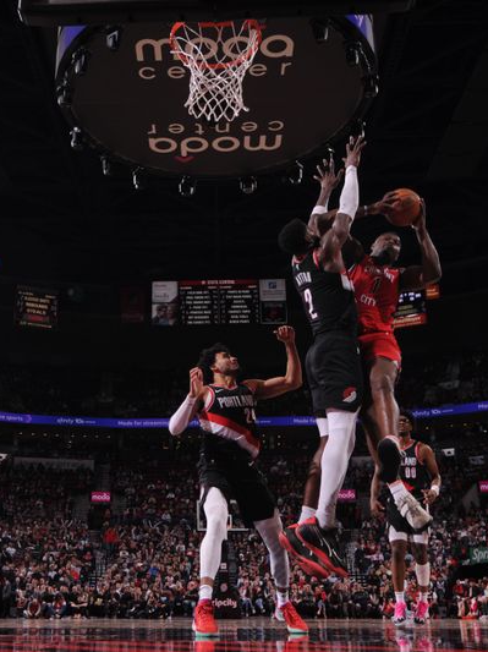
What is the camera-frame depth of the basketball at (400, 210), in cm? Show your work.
Edges: (383, 207), (423, 207)
Actual span across the view ≈ 27.6 cm
Span in pixels = 423 − 383 = 40 px
Focal length ≈ 750 px
Distance from the camera = focal length × actual span ÷ span in pixels = 750 × 27.6 ÷ 40 = 517.5 cm
